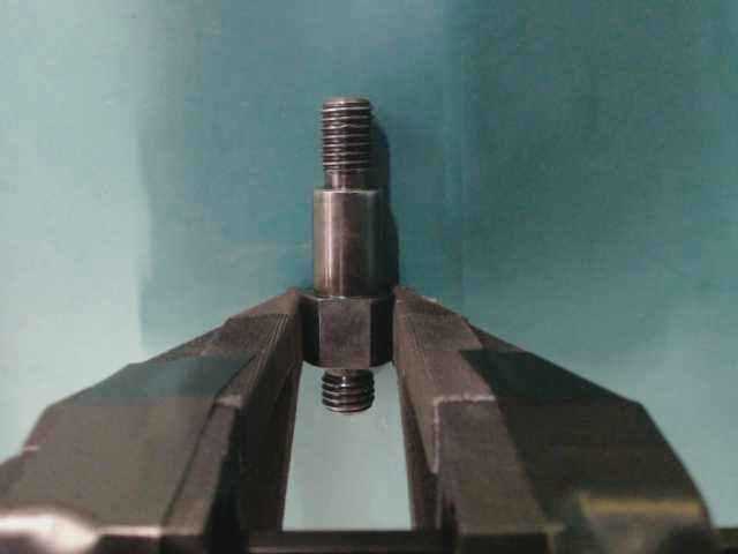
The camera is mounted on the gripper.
Q1. Is pixel 174,40 at less than 0.2 m from the camera? Return a boolean.
A1. true

Q2. Quick one: depth of the shaft near 347,247? In meters, please. Digits only.
A2. 0.156

Q3. Report the depth value at pixel 49,73. In meters, please. Digits only.
A3. 0.148

Q4. Depth estimate for pixel 660,254, please. In meters, please. Digits only.
A4. 0.159

Q5. The shaft near 347,247 to pixel 587,156, how far? In meters, please. Digits only.
A5. 0.052

Q6. Report the point-to-point distance between pixel 660,254 and pixel 174,40. In meters, please. Digits only.
A6. 0.108

Q7. Is pixel 492,113 farther from the camera than pixel 349,495, or is it the other way around?
A7. pixel 349,495

